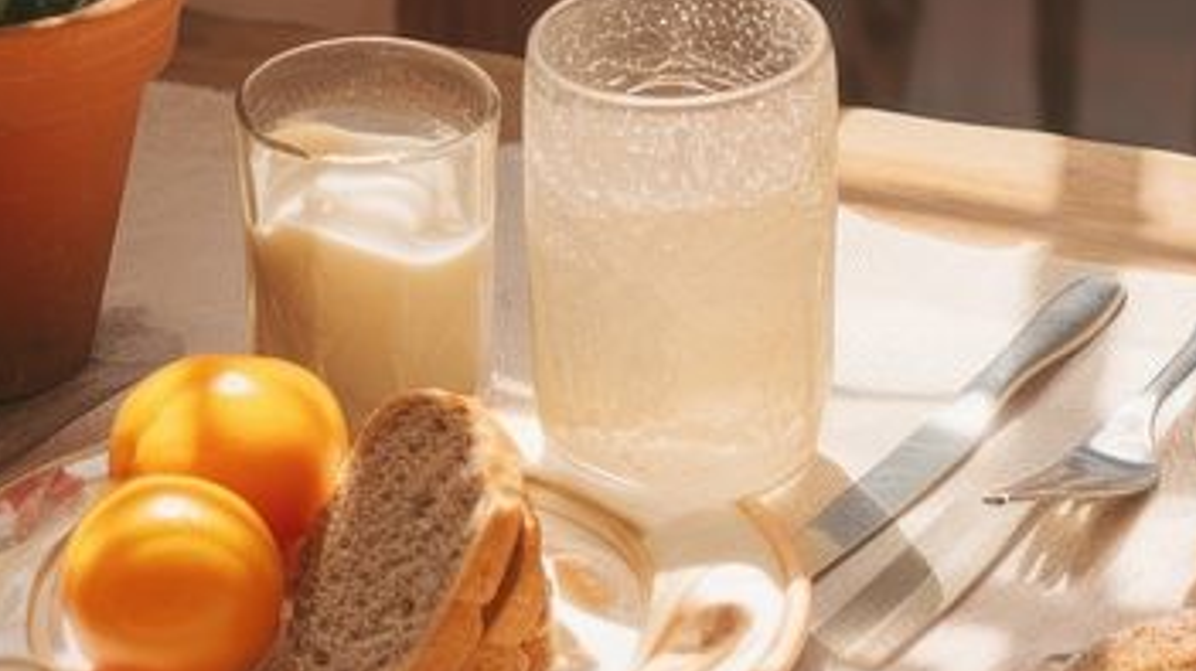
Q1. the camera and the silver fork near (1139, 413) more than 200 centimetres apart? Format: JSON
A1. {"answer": false}

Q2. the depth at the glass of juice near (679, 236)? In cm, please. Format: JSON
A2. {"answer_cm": 167}

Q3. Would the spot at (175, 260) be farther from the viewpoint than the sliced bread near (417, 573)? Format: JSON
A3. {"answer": true}

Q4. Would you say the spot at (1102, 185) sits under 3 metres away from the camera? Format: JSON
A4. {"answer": true}

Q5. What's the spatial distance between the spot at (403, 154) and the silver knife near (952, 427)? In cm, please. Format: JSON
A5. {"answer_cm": 17}

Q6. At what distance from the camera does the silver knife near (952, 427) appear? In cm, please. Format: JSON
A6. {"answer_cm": 171}

